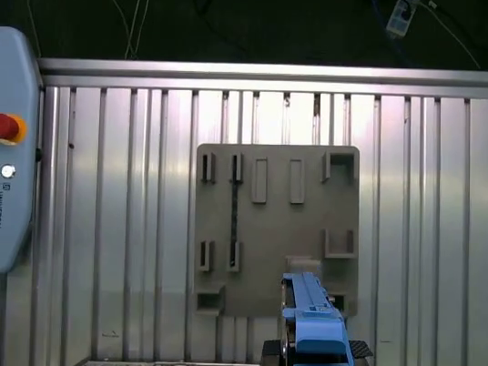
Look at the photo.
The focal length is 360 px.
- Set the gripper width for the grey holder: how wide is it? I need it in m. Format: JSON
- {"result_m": 0.202}
